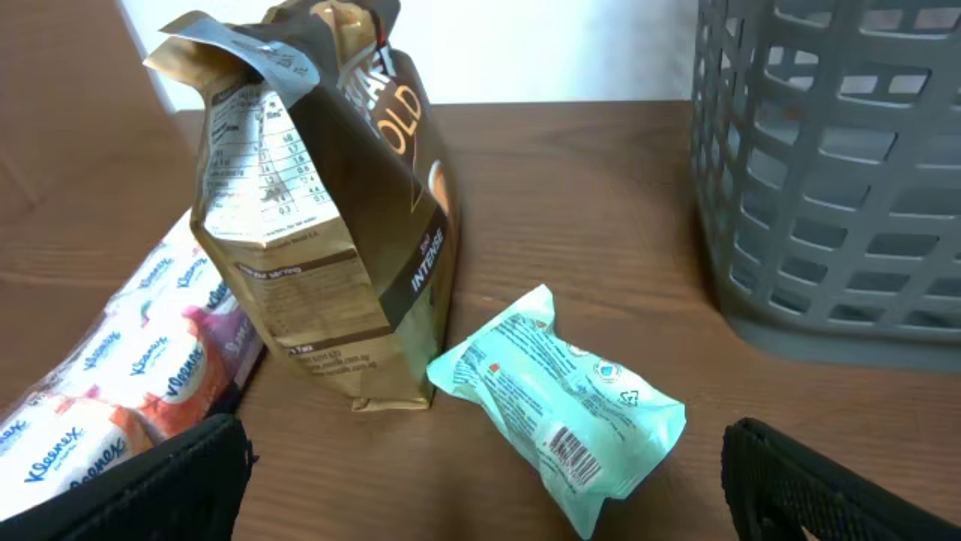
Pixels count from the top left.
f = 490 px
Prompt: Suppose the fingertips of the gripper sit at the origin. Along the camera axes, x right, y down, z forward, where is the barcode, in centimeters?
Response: (4.1, 4.7, 11.0)

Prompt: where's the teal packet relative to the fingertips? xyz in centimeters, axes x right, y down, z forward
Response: (4.9, 3.4, 11.8)

